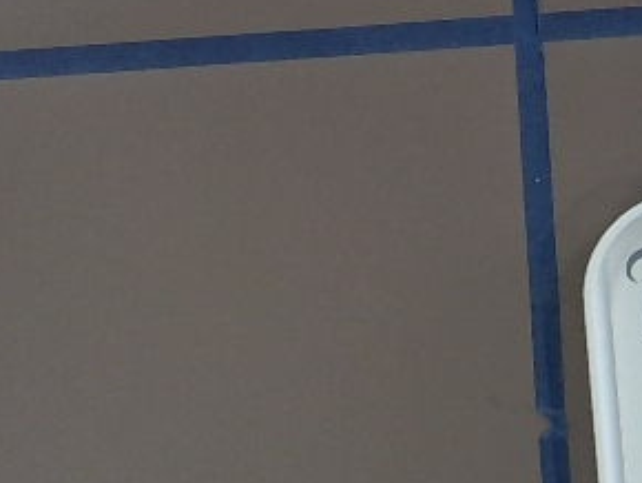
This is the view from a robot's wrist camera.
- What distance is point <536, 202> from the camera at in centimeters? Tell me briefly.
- It's roughly 35.3 cm from the lens.
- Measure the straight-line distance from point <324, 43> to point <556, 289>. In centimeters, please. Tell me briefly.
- I'd say 11.7 cm.
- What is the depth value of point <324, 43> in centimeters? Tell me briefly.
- I'd say 35.4 cm.
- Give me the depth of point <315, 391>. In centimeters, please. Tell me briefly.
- Close to 35.9 cm.
